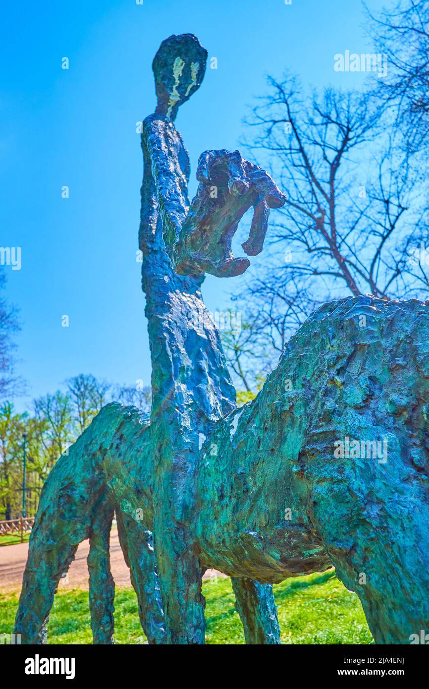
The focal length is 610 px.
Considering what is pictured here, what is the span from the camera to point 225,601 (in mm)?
9172

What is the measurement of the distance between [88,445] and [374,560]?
8.28ft

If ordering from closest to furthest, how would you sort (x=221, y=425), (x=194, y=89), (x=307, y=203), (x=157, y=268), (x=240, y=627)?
(x=221, y=425), (x=157, y=268), (x=194, y=89), (x=240, y=627), (x=307, y=203)

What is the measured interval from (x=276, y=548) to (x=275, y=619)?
123cm

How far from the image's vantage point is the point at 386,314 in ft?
6.61

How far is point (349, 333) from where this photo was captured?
2.05 m

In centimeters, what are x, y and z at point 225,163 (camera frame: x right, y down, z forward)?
(5, -75, 255)

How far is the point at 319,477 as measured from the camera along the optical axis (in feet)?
6.39

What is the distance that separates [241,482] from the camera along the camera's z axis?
2.46 metres

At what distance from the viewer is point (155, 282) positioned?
11.6ft

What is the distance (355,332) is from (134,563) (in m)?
2.62

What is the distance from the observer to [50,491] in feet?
12.9

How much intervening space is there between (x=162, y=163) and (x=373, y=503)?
2.46 m

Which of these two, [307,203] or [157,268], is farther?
[307,203]

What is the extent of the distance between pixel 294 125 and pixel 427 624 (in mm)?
10176

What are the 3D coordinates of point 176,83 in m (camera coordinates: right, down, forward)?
(-0.26, -1.78, 4.18)

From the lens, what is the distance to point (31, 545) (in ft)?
13.0

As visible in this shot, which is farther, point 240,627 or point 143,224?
point 240,627

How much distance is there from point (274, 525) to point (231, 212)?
50.4 inches

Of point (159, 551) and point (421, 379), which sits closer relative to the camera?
point (421, 379)

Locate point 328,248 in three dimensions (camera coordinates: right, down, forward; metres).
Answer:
(1.92, -1.61, 10.33)

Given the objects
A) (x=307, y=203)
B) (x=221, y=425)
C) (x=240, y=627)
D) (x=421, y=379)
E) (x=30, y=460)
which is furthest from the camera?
(x=30, y=460)

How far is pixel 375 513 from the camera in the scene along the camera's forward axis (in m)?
1.73
